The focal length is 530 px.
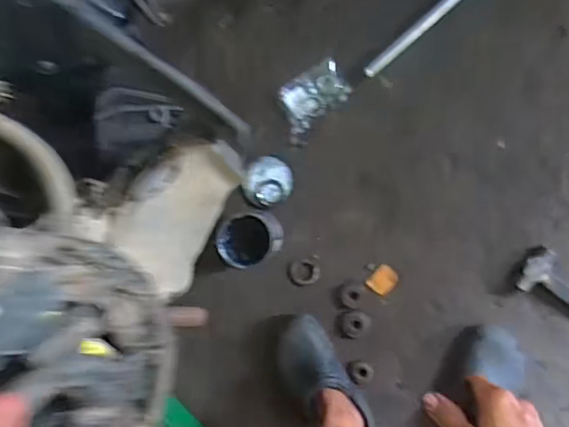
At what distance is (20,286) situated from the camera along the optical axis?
0.20 m

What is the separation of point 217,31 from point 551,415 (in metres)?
0.95

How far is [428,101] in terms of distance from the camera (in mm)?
929

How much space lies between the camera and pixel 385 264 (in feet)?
3.22

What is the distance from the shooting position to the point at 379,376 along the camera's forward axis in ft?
3.28

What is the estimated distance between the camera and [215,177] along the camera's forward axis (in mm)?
752

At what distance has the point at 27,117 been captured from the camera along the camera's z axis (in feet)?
1.72

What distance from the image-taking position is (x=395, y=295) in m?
0.98

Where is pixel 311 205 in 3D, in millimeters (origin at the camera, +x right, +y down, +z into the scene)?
(52, -14, 1007)

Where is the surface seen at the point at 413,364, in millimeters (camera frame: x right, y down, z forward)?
(242, 284, 990)

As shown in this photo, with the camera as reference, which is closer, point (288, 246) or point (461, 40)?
point (461, 40)

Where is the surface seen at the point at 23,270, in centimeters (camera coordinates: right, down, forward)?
(-10.2, 2.2, 20.5)

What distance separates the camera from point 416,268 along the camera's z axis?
0.97m

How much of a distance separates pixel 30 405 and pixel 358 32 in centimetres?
91.8

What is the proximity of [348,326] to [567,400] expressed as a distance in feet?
1.36

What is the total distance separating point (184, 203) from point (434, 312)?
20.71 inches

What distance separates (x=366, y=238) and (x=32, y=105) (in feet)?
2.09

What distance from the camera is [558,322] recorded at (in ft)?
3.09

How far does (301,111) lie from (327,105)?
5.1cm
